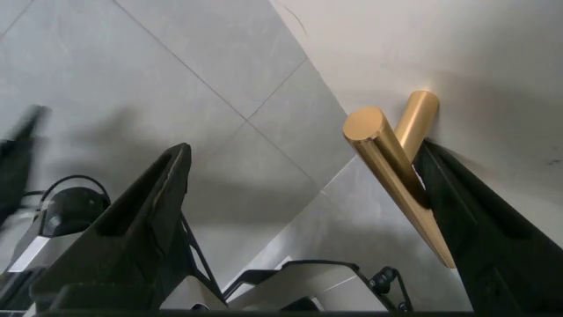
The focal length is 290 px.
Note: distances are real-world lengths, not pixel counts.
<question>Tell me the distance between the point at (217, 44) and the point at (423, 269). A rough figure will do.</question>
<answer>Approximately 66 cm.</answer>
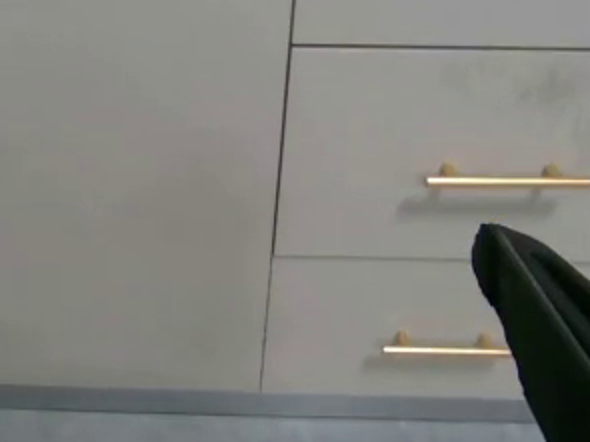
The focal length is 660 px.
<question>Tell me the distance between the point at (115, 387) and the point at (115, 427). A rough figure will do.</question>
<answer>Approximately 10 cm.</answer>
